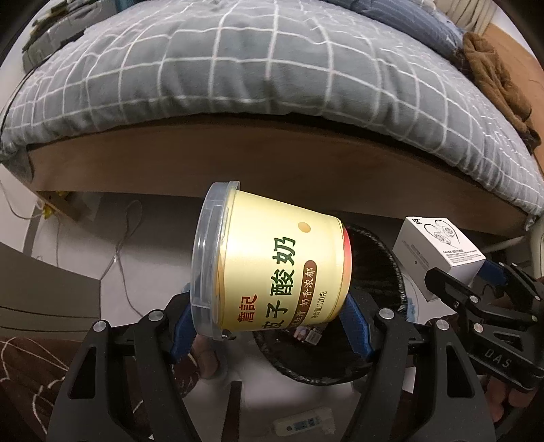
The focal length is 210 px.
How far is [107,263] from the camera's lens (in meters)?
0.51

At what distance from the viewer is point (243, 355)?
1.541 ft

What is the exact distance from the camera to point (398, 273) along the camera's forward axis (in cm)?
32.5

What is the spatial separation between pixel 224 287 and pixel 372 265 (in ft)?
1.23

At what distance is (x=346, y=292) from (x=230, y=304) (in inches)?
2.10

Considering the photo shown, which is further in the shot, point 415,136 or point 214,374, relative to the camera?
point 214,374

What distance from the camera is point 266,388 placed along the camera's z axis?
442 millimetres

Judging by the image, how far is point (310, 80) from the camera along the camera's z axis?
0.437ft

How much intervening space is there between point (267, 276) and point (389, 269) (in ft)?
1.14

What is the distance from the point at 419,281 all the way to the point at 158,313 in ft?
0.59

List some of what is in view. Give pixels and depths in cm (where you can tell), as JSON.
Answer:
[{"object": "brown garment", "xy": [496, 75]}, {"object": "grey checked cover", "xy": [254, 68], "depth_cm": 13.1}, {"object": "black-lined trash bin", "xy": [374, 272], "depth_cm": 37.4}, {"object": "yellow yogurt cup", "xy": [272, 265], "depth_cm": 8.0}]

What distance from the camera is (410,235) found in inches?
5.96

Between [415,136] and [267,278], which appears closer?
[267,278]

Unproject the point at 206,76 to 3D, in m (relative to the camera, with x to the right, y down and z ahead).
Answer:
(-0.051, -0.120, 0.134)

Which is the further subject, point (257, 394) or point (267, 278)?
point (257, 394)

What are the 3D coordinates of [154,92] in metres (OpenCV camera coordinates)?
(-0.102, -0.114, 0.136)

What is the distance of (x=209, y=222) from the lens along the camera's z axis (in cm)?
8.0

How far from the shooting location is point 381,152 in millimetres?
214
